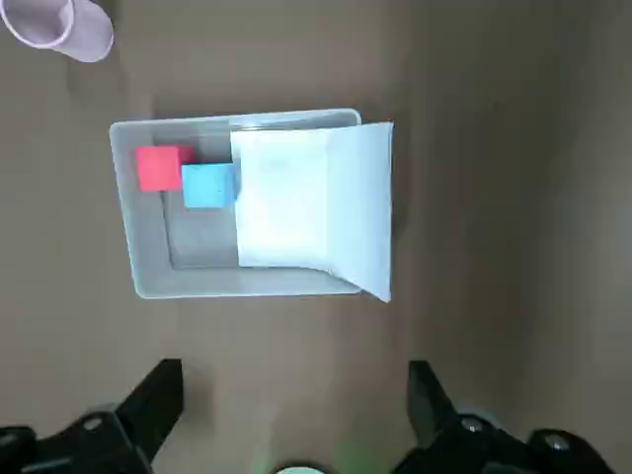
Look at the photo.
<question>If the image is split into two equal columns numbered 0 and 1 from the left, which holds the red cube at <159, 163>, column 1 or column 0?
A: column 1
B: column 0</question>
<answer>B</answer>
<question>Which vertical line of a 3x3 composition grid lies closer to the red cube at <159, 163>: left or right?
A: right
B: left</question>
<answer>B</answer>
